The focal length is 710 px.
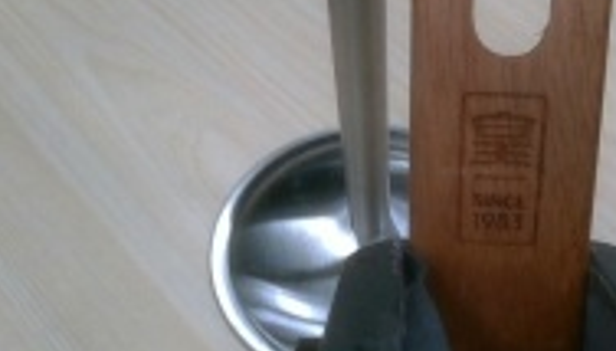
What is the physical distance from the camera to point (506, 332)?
92 millimetres

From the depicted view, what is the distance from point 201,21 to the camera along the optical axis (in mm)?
440

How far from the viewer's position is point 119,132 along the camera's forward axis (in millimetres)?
391

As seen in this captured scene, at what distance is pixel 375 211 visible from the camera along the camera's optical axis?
30.6 cm

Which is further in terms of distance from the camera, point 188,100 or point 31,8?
point 31,8

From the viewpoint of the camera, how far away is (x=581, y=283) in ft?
0.30

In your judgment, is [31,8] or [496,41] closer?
[496,41]

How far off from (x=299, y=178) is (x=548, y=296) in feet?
0.88

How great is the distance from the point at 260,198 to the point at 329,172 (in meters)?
0.04

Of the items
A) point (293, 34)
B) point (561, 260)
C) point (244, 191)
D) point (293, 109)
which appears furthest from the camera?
point (293, 34)

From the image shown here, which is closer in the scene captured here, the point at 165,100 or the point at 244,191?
the point at 244,191

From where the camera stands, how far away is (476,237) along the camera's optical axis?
9.2cm

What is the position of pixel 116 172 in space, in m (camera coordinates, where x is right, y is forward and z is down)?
(-0.093, 0.375, 0.000)

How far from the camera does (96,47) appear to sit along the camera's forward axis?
432 mm

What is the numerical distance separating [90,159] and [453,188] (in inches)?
12.46

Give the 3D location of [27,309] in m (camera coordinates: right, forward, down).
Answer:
(-0.121, 0.331, 0.060)

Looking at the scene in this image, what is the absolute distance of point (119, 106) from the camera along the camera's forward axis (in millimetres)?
403

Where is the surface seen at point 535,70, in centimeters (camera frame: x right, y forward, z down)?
(2.9, 8.9, -1.3)

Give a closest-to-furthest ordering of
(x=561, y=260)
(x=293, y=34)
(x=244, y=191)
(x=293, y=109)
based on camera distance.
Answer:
1. (x=561, y=260)
2. (x=244, y=191)
3. (x=293, y=109)
4. (x=293, y=34)

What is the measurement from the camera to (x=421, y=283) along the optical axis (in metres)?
0.09

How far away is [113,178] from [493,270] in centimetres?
30.5

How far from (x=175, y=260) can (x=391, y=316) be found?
27.0cm

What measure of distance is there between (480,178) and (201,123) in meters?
0.31
